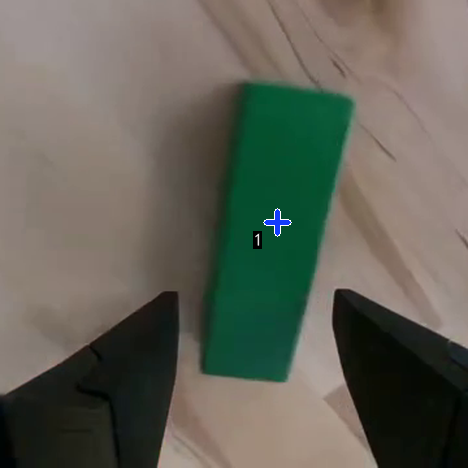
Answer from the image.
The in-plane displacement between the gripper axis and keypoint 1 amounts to 3 mm to the right and 22 mm up.
